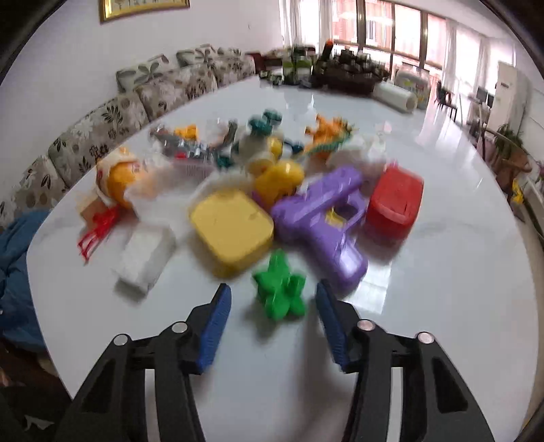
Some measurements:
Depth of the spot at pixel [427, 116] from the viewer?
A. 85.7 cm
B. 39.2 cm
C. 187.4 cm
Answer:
B.
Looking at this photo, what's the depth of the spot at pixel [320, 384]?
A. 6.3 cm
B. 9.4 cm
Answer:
B.
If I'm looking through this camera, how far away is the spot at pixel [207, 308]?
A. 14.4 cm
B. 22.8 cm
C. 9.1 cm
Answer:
C.
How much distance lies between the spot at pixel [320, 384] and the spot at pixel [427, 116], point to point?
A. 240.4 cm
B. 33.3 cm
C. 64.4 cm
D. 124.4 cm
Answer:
C.
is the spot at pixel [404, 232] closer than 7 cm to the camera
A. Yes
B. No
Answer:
B.
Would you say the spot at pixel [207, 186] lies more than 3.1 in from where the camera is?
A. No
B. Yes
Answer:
B.
